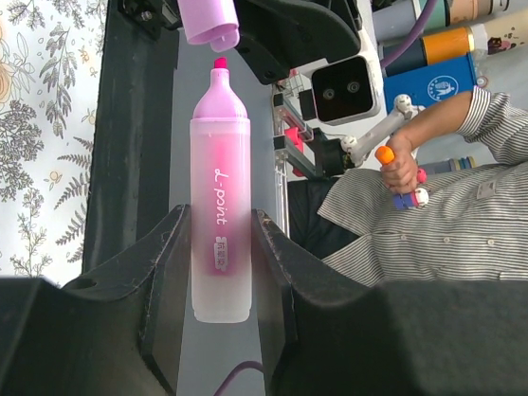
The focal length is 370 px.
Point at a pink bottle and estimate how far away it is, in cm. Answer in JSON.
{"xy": [221, 156], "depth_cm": 13.9}
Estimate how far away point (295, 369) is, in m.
0.068
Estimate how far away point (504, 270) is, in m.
0.877
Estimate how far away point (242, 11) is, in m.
0.205
